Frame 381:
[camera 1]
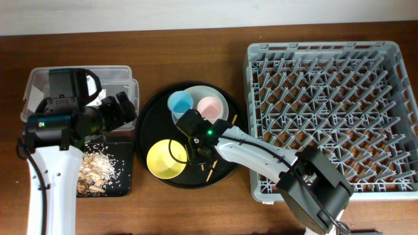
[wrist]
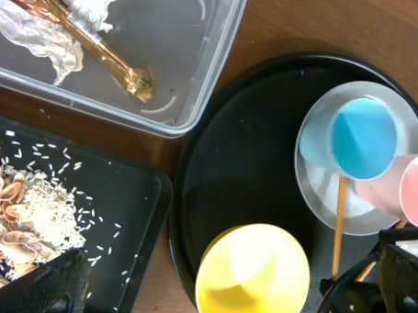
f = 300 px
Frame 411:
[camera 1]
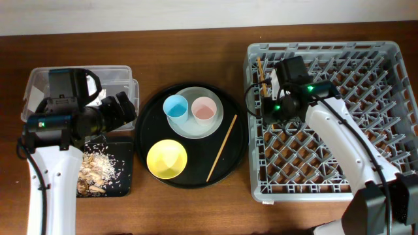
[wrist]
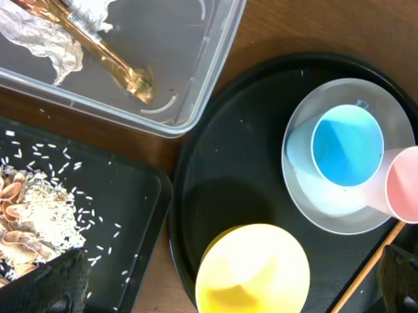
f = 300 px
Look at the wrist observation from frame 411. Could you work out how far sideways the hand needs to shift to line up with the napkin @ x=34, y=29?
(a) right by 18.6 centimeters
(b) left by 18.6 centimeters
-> (b)
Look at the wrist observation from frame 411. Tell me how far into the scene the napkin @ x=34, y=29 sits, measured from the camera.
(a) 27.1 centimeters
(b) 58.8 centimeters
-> (a)
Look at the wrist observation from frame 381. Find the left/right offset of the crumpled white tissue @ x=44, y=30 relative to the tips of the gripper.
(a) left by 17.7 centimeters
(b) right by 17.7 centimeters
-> (a)
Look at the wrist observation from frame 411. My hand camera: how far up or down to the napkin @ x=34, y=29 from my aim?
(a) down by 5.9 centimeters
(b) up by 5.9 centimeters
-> (b)
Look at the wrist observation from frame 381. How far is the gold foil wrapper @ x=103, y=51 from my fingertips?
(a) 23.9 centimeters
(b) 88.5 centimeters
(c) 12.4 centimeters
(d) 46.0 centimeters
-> (a)
